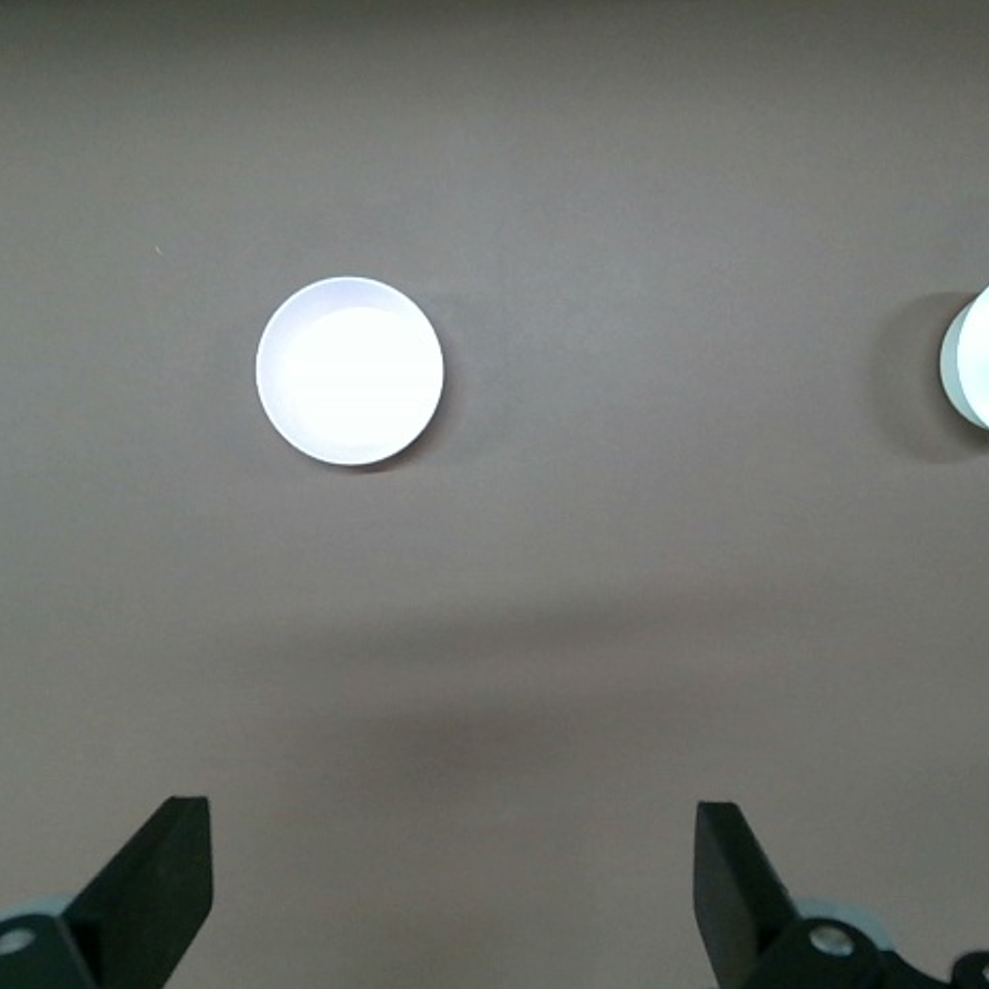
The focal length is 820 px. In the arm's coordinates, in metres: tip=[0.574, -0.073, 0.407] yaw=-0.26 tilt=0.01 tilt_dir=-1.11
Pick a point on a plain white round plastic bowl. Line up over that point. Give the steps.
Plain white round plastic bowl: pixel (348, 350)
Spot straight below the gripper: (488, 537)
Offset right in the picture ≈ -0.093 m
Offset up in the picture ≈ 0.131 m
Picture right, in the arm's axes = (cos(yaw), sin(yaw)) = (cos(-0.26), sin(-0.26)) = (0.966, -0.257)
Picture up, in the arm's axes = (-sin(yaw), cos(yaw)) = (0.257, 0.966)
Move = offset right × picture right + offset up × picture up = -0.093 × (0.966, -0.257) + 0.131 × (0.257, 0.966) = (-0.056, 0.150) m
Goal = tip + move = (0.574, -0.073) + (-0.056, 0.150) = (0.518, 0.077) m
Length of the move = √((-0.056)² + 0.150²) = 0.160 m
Lined up before moving (within 0.02 m)? 0.160 ≥ 0.02, so no
